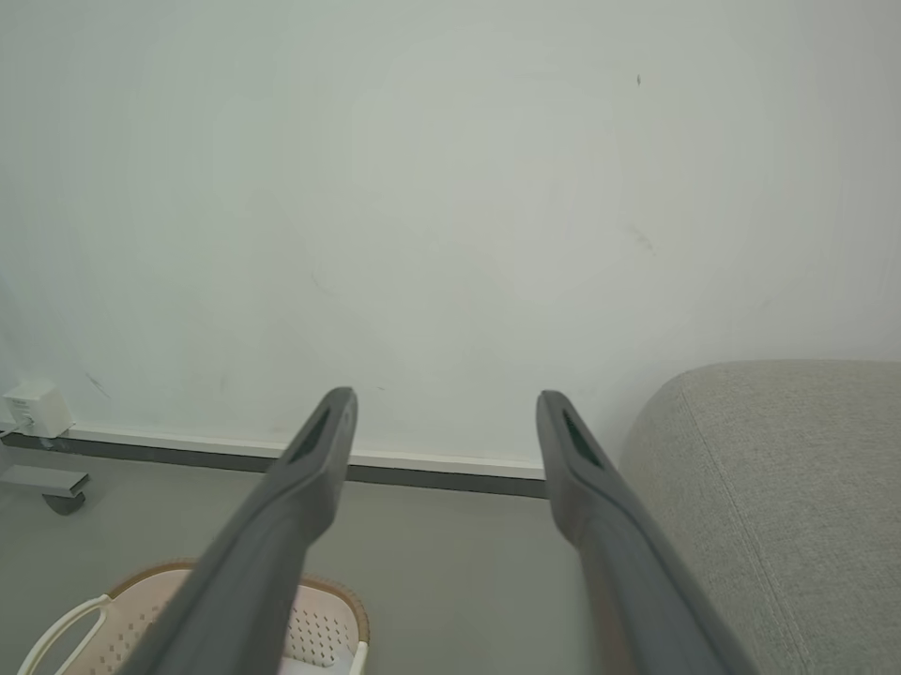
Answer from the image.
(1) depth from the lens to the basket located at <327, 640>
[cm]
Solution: Around 50.6 centimetres.
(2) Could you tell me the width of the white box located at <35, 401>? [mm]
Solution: Around 101 millimetres.
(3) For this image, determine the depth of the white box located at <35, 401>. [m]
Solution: Around 0.823 metres.
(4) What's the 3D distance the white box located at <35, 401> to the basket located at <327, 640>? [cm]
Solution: Around 74.6 centimetres.
